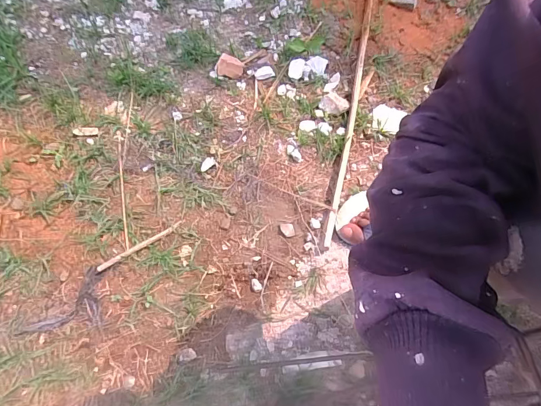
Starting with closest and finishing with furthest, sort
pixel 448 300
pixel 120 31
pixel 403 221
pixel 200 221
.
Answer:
pixel 448 300 → pixel 403 221 → pixel 200 221 → pixel 120 31

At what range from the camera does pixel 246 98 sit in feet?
2.56

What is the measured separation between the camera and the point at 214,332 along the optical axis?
1.893 feet

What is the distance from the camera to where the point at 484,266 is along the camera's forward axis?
0.610 feet

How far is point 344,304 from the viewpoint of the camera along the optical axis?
1.946 ft

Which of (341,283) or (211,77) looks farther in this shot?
(211,77)

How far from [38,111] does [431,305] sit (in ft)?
2.73

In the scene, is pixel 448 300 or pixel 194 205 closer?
pixel 448 300

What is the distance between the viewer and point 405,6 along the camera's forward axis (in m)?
0.90

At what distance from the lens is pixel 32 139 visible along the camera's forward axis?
0.73 metres

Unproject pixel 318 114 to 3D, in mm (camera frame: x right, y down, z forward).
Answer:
(102, -186, 769)

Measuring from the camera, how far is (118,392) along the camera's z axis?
0.53 meters

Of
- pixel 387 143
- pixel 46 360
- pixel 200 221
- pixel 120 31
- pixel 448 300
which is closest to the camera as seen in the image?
pixel 448 300

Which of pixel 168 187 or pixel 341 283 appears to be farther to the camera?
pixel 168 187

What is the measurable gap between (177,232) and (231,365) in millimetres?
238

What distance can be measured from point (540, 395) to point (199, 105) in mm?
713

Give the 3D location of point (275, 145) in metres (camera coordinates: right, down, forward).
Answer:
(0.011, -0.115, 0.736)

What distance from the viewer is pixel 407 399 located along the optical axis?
167mm

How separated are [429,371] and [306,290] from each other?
450 mm

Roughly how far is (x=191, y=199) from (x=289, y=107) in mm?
284

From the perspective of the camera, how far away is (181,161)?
2.325ft

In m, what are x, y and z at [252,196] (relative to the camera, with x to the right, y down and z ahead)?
(-0.033, -0.011, 0.690)

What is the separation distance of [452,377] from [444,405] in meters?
0.01
